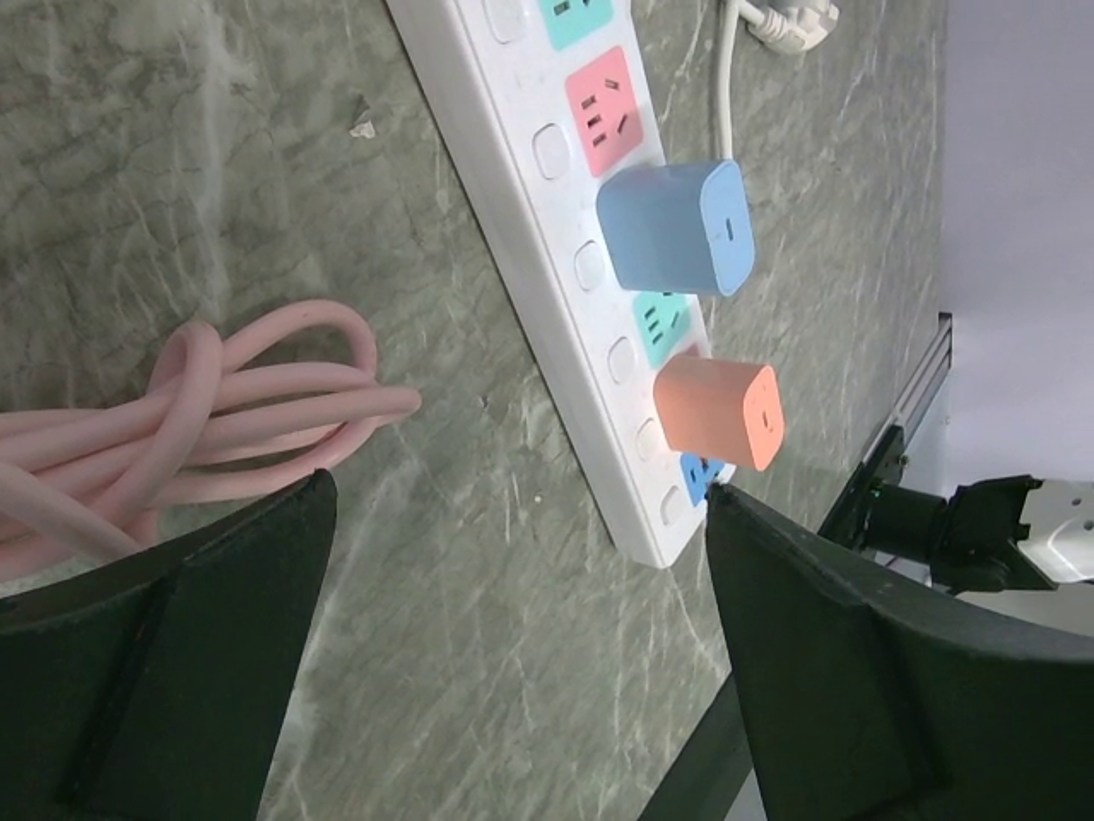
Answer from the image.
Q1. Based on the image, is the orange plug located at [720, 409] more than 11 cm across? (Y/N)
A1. N

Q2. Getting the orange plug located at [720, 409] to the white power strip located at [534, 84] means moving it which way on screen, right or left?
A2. left

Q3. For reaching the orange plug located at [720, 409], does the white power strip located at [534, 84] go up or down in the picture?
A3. down

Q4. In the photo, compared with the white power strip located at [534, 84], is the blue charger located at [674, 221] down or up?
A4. down

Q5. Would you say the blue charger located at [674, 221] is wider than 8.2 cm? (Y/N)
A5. N

